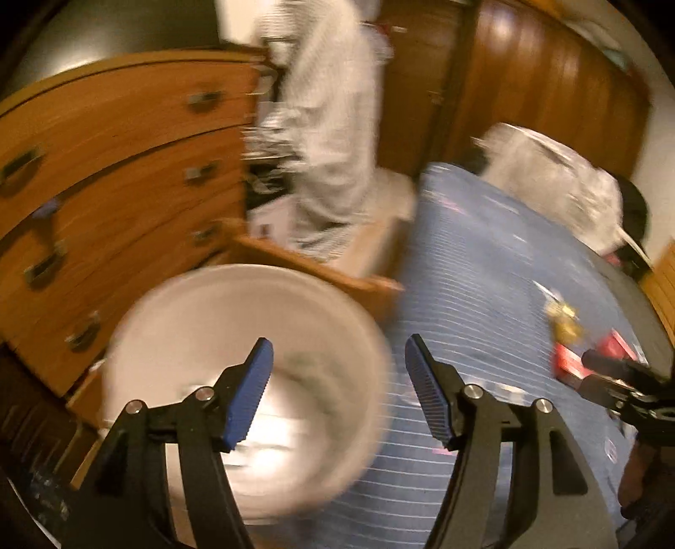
How far from the camera would you say the white round bin seen at <236, 338> is?
31.2cm.

Where in the image can you see a white garment?
<328, 118>

Give me the range from the camera to the blue striped cover seen at <485, 274>.
42.2cm.

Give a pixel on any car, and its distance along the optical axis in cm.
I don't see the car anywhere in the frame.

